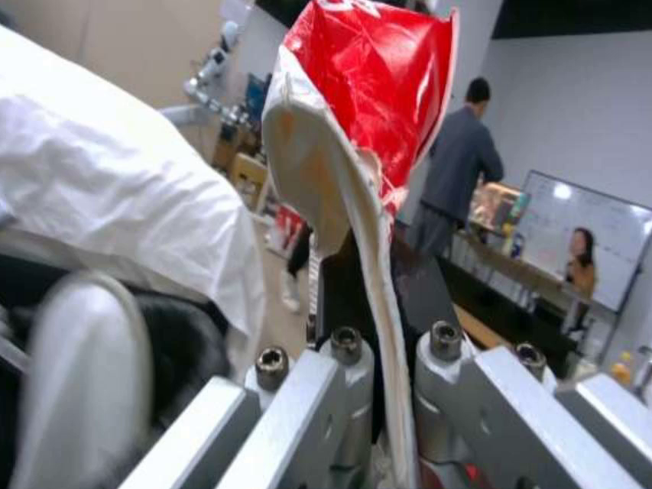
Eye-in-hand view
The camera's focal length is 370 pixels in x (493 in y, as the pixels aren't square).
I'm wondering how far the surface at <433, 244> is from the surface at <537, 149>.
Roughly 2.82 metres.
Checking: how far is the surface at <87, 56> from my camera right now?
It's about 2.97 metres away.
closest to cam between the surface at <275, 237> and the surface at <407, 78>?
The surface at <407, 78>.
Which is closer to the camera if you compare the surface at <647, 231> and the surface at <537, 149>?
The surface at <647, 231>, it seems.
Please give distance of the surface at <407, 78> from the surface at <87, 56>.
Looks like 3.58 metres.
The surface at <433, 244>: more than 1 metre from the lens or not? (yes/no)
Yes.
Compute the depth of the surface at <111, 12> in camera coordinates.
It's roughly 3.01 metres from the lens.
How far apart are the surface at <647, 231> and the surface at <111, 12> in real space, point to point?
Around 5.15 metres.
